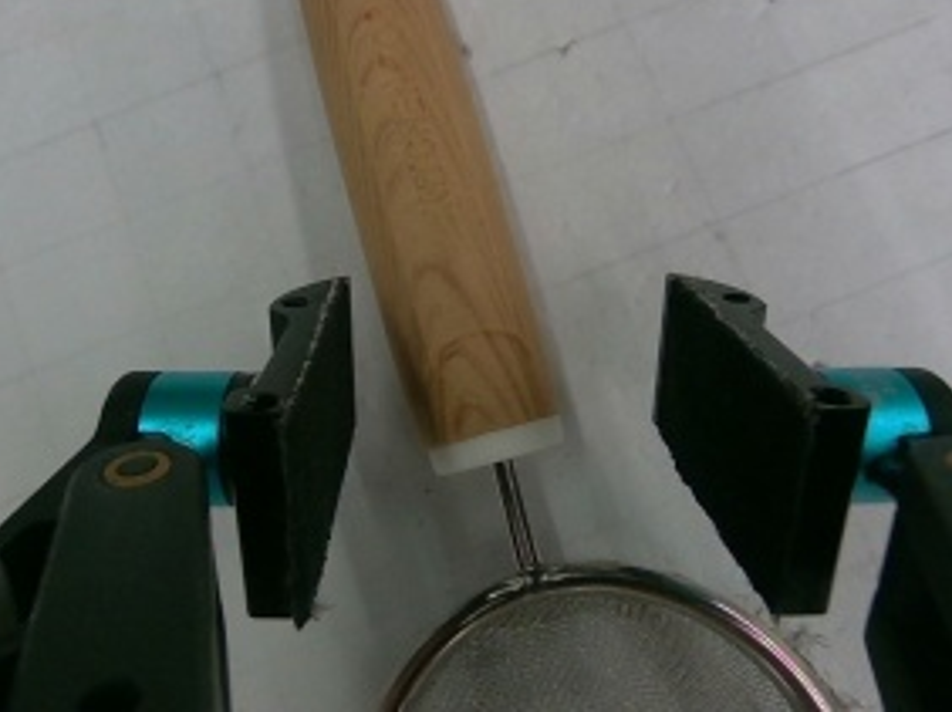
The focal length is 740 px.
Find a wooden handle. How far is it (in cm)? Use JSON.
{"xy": [413, 150], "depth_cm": 10.7}
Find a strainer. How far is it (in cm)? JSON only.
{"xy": [582, 636], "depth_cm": 11.3}
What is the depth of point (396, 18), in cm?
11.2
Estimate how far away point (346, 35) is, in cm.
11.2
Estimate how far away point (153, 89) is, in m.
0.132
